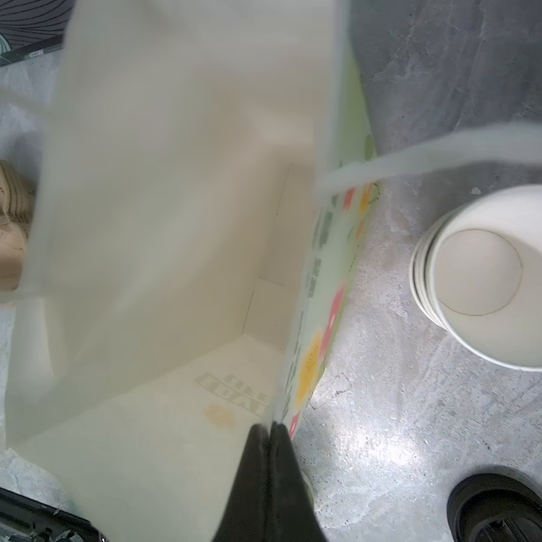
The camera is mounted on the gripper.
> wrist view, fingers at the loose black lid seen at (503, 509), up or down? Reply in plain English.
Down from the camera's view.
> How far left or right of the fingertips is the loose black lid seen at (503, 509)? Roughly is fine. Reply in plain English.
From here, 8 inches right.
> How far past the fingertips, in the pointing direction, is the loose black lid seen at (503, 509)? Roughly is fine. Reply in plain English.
3 inches ahead.
